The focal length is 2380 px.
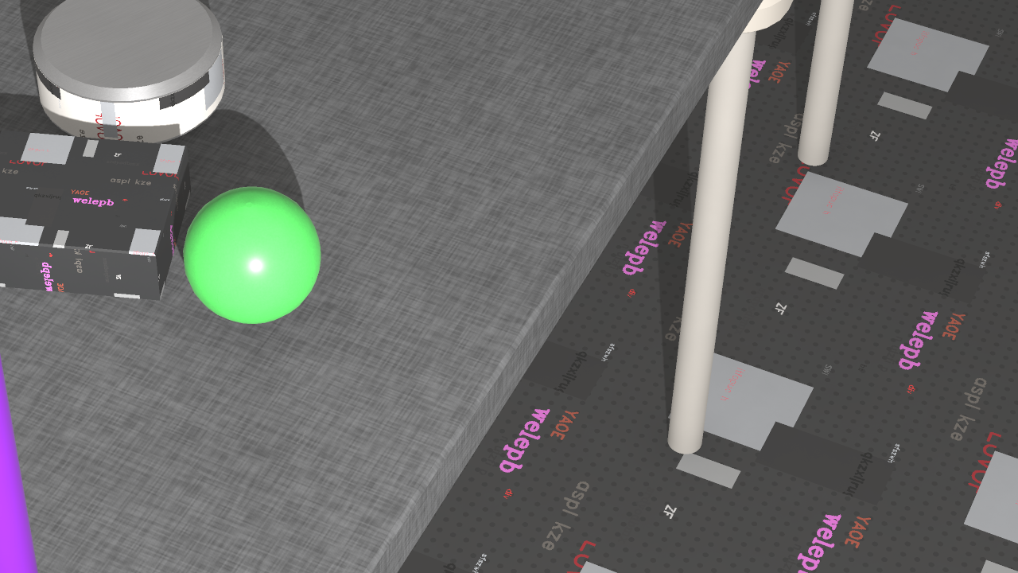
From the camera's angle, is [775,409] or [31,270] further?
[775,409]

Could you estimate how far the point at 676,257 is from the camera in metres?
2.089

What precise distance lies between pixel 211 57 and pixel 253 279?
15.2cm

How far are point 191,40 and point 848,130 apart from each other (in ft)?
4.045

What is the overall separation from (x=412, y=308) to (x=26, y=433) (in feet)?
0.555

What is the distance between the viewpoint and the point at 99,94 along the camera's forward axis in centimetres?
104.8

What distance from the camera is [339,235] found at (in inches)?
40.80

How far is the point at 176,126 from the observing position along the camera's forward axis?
106.8cm

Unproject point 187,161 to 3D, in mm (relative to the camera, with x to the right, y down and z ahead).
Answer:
(-140, -55, 1038)

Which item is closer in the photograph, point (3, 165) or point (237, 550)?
point (237, 550)

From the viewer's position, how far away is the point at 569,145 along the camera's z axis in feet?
3.555

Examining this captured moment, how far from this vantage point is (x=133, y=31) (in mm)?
1077

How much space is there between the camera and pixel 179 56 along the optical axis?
41.92 inches

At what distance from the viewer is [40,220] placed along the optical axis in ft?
3.272

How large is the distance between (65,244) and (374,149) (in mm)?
159

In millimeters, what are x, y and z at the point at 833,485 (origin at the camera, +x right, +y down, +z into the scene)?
(260, 160, 1906)
